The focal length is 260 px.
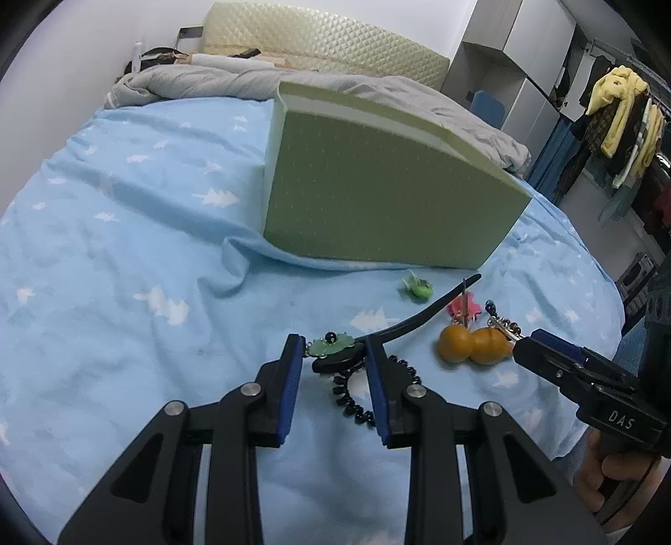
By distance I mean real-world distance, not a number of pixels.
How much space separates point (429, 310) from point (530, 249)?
36.0cm

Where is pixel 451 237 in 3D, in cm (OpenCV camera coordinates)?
(10.7, -3.5, 21.4)

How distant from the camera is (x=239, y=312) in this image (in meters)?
0.154

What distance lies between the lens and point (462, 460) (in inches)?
4.12

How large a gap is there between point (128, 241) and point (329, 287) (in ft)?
0.567

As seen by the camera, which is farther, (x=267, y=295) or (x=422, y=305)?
(x=422, y=305)

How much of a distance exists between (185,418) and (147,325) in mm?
90

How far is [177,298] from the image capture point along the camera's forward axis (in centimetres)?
13.5

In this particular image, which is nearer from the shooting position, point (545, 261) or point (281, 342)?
point (281, 342)

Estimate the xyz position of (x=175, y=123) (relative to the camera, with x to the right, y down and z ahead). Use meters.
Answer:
(-0.263, -0.255, 0.317)

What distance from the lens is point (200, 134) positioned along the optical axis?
30.3 centimetres

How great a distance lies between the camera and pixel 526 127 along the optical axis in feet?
4.641

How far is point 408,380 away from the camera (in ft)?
0.272

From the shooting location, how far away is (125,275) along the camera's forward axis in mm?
139

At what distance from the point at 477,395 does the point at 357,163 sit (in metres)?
0.180

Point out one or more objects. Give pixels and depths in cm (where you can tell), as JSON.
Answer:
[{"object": "open green box", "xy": [378, 189], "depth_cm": 16.5}, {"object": "rack", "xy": [621, 122]}, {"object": "green ornament", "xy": [417, 287], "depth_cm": 20.1}, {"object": "black hairpin", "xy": [424, 317], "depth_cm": 15.7}, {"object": "blue bedsheet", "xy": [126, 273], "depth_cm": 14.0}, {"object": "black coil hair tie", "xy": [357, 403]}]

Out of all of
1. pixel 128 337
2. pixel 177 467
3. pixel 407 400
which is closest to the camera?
pixel 177 467

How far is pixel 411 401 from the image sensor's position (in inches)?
2.77
